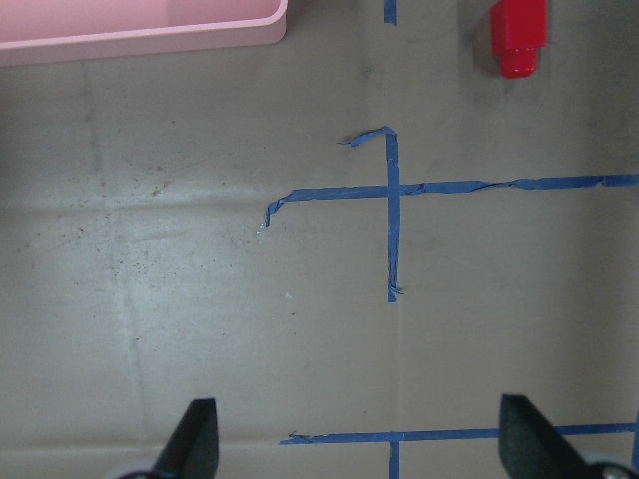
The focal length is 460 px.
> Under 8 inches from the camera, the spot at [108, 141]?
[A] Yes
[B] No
[B]
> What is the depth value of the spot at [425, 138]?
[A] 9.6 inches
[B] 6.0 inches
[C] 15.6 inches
[C]
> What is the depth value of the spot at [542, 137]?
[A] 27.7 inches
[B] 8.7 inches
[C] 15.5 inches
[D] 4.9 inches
[C]
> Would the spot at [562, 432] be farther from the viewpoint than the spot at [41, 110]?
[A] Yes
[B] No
[A]
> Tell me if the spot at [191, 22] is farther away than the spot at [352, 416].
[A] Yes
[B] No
[B]
